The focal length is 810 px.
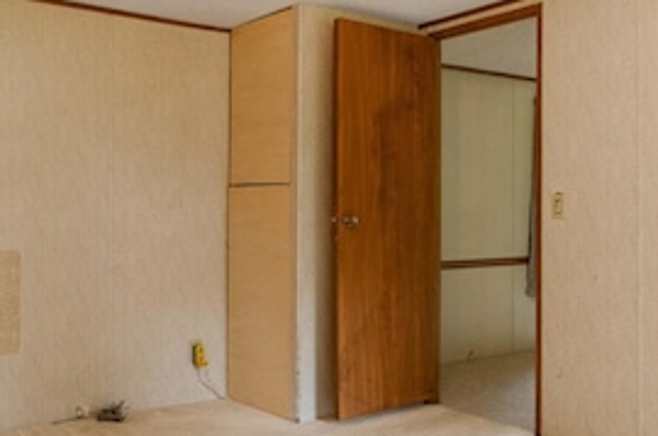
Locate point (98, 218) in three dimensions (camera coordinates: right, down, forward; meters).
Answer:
(-1.21, 0.01, 4.24)

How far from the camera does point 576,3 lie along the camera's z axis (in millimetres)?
3839

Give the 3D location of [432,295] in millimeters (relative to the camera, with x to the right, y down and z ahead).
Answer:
(576, 447, 4581)

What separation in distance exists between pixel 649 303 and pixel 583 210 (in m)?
0.53

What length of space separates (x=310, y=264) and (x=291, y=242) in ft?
0.50

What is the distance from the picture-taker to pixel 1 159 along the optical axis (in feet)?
12.9

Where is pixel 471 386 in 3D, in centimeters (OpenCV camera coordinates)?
(89, 107, 509)

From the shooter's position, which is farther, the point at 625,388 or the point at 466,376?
the point at 466,376

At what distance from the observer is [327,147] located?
4308mm

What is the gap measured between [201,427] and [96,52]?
2005 mm

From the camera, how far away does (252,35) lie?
15.1ft

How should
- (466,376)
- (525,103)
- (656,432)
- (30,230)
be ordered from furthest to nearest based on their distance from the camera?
(525,103) → (466,376) → (30,230) → (656,432)

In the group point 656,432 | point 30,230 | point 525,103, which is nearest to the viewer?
point 656,432

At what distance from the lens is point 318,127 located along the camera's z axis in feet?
14.0

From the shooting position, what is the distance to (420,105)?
14.9 feet

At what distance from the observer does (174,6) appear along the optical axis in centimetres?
424

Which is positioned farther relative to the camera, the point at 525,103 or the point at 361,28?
the point at 525,103

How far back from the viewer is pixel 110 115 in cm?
432

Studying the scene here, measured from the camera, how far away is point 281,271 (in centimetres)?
430

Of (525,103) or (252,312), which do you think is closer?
(252,312)

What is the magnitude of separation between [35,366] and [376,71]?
231 centimetres

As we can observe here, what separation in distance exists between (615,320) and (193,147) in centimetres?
241

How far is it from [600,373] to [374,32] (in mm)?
2028
